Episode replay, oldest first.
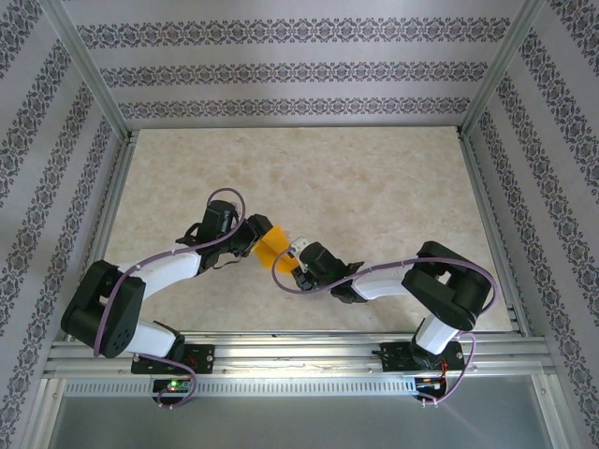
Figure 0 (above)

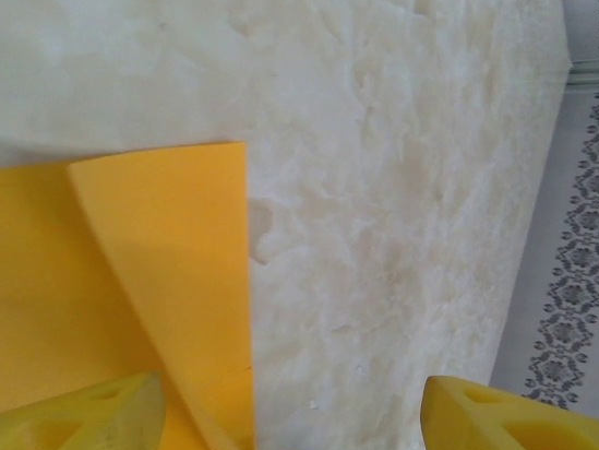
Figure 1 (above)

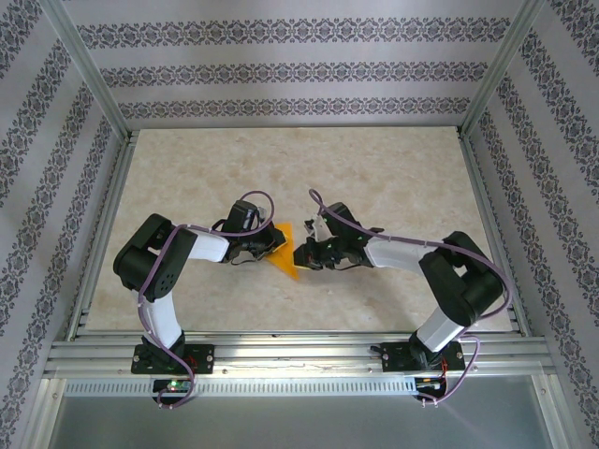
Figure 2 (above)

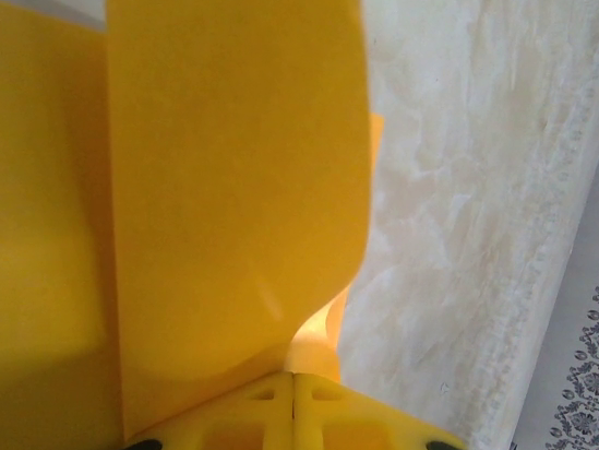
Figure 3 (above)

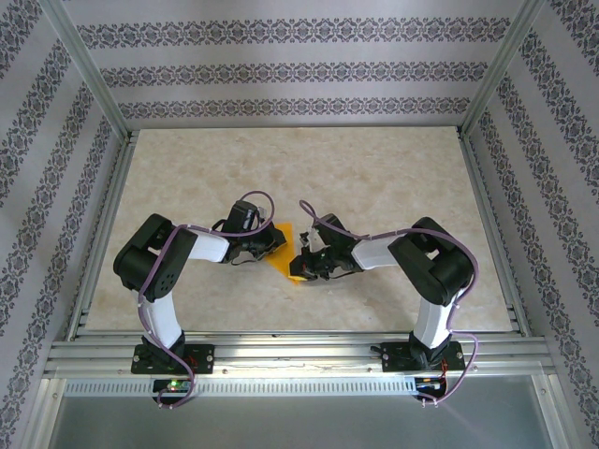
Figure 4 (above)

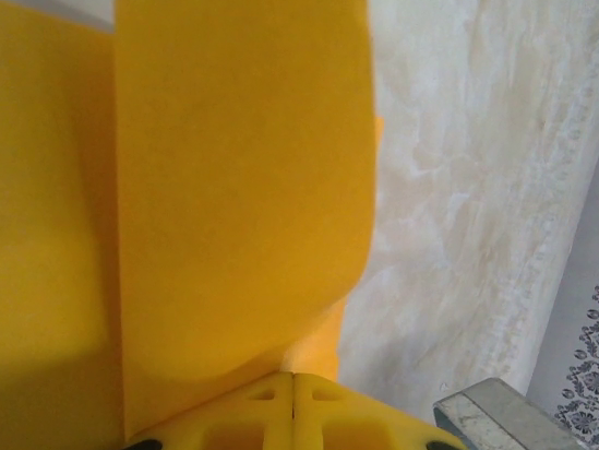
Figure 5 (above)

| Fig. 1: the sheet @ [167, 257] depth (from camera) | 0.15 m |
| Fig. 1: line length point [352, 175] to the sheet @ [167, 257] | 0.12 m |
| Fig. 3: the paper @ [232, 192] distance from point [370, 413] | 0.04 m |
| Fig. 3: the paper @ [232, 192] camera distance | 0.07 m |
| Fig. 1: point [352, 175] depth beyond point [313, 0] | 0.05 m |
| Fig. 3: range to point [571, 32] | 0.24 m |
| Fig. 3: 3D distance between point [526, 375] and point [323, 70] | 0.54 m |
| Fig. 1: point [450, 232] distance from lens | 0.38 m |
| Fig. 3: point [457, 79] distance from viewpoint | 0.13 m |
